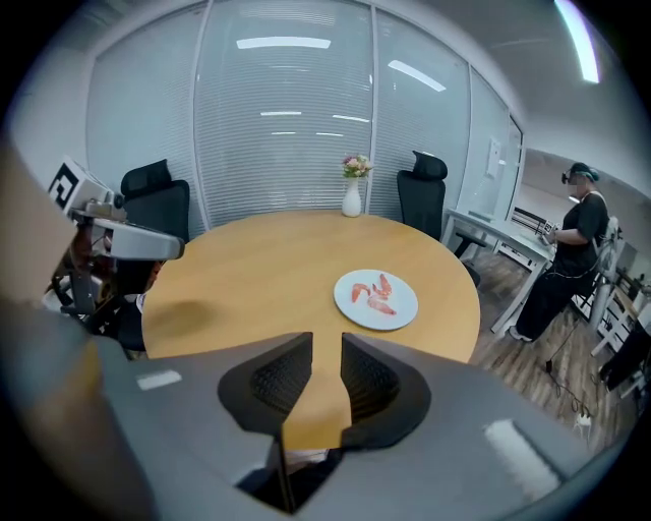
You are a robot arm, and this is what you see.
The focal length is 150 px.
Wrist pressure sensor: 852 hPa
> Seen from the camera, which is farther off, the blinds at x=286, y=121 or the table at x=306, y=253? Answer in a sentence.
Of the blinds at x=286, y=121 and the table at x=306, y=253, the camera is farther from the blinds.
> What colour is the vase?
White
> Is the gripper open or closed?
The gripper is open, with a gap between its two black fingers.
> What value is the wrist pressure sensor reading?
852 hPa
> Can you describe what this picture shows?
A robot gripper faces a round wooden table holding a white plate of pinkish-red items and a vase of flowers, with office chairs around it and a person in dark clothes standing at the right.
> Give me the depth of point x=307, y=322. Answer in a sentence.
From the lens, point x=307, y=322 is about 22.9 cm away.
